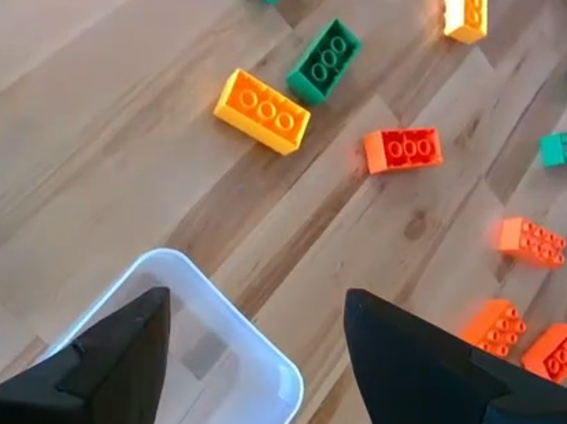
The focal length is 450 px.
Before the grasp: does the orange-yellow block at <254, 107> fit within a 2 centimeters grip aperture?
no
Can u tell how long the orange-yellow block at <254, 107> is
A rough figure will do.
Probably 7 centimeters.
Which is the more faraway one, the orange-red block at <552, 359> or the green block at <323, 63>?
I think the orange-red block.
